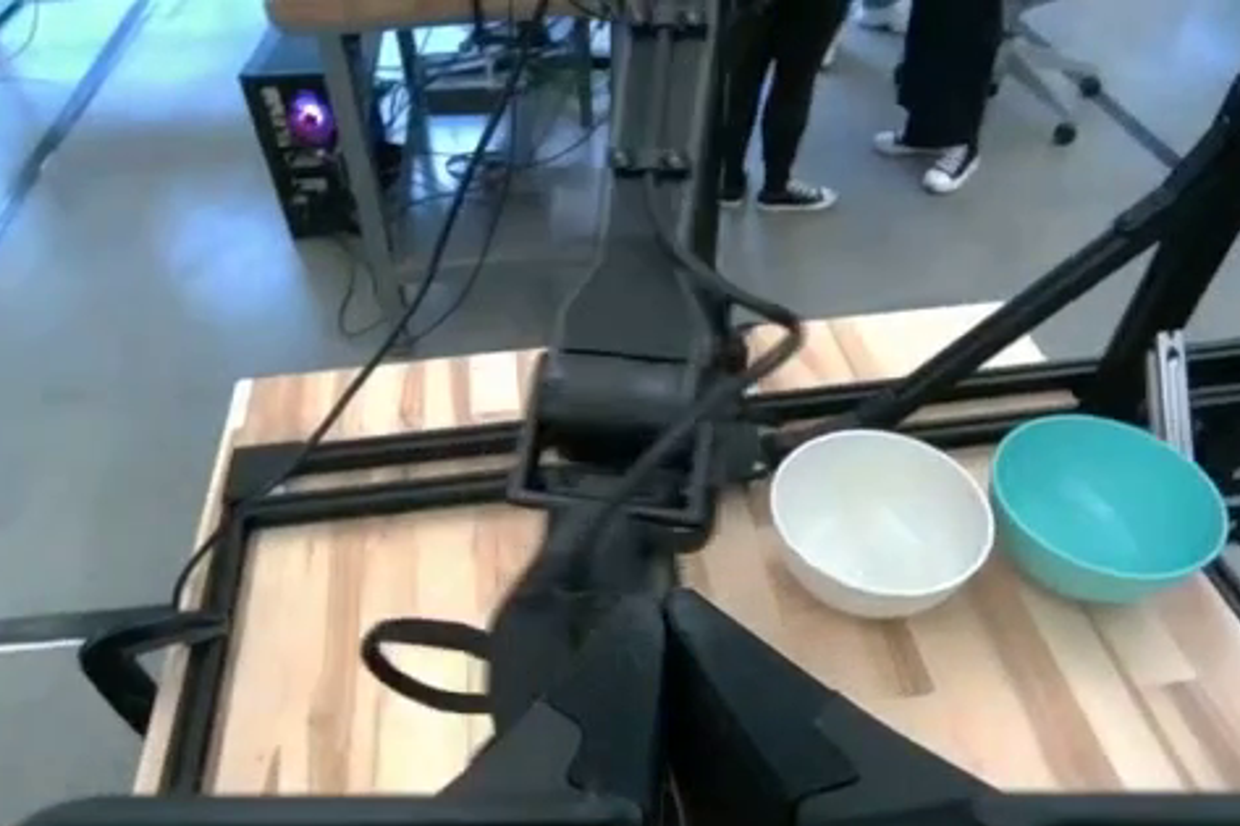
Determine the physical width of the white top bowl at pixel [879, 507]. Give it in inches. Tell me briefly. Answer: The estimated width of the white top bowl at pixel [879, 507] is 5.7 in.
